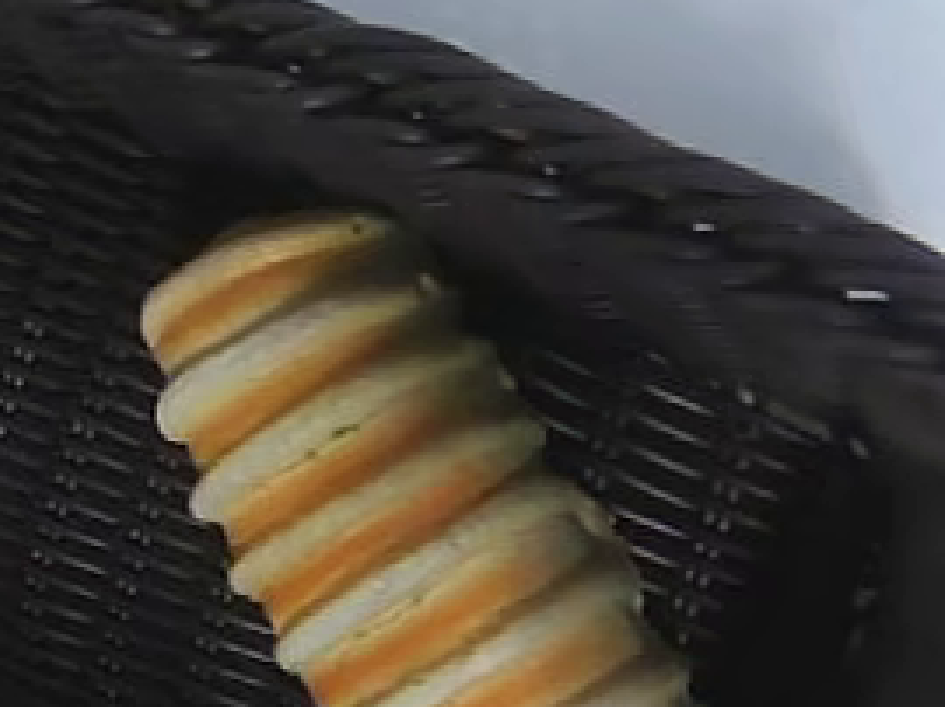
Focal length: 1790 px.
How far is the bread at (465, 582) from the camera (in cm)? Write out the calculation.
Real size ≈ 6.0 cm
Opposite edges: (296, 676), (599, 509)
Size in the image = √((599 − 296)² + (676 − 509)²) = 346 px
Distance from the camera = focal length × real size ÷ size in the image = 1790 × 6.0 ÷ 346 = 31.0 cm
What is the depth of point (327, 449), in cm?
30.6
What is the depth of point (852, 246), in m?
0.222
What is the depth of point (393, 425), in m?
0.306
